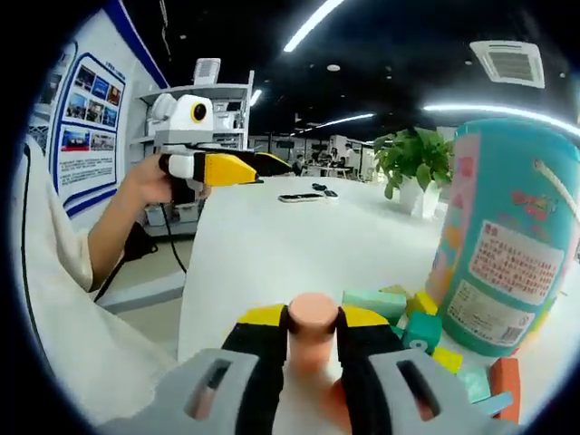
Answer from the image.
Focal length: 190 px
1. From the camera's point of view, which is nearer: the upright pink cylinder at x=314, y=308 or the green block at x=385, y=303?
upright pink cylinder
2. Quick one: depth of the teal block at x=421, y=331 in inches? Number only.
4.3
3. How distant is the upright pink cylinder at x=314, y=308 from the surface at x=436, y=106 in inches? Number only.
186.0
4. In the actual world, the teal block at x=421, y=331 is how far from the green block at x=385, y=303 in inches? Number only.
1.8
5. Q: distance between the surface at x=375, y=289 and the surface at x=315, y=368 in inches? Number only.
5.3
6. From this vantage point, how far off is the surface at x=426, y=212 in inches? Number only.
21.9
